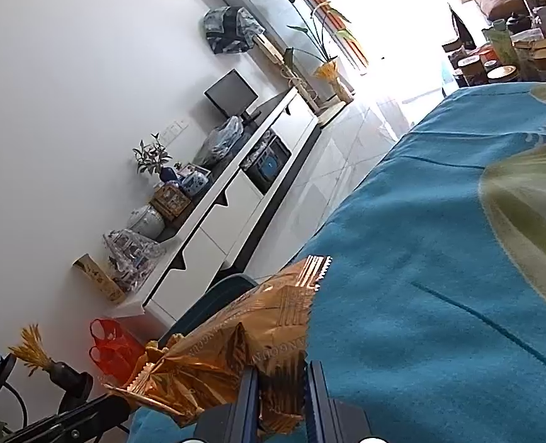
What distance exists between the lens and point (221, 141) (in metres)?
2.325

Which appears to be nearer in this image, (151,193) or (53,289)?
(53,289)

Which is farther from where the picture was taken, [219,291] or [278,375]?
[219,291]

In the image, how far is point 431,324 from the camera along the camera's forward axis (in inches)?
6.52

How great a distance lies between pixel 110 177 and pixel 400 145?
6.093 ft

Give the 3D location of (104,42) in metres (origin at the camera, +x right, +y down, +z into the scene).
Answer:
(-1.031, -1.151, 2.067)

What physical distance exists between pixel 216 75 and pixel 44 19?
4.336 ft

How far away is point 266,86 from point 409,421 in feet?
10.390

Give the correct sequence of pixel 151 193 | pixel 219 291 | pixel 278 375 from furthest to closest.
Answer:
pixel 151 193, pixel 219 291, pixel 278 375

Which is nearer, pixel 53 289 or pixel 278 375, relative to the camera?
pixel 278 375

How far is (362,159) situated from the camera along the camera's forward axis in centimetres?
210.4

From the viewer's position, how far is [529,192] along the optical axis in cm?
17.9

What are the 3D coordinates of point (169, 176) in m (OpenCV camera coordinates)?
(-0.565, -0.256, 2.064)

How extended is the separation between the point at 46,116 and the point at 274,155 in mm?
1340

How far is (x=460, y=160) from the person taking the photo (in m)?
0.248

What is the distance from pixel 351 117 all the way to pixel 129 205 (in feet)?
5.539

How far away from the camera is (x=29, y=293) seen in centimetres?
144.8

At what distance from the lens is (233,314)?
0.412 ft

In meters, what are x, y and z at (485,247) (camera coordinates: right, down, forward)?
(0.109, 0.010, 0.178)

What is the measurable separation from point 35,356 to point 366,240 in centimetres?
151.4

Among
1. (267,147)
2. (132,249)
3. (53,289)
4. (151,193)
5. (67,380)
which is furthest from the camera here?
(267,147)

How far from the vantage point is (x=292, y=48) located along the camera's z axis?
2938mm

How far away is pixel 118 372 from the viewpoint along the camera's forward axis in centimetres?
143.3
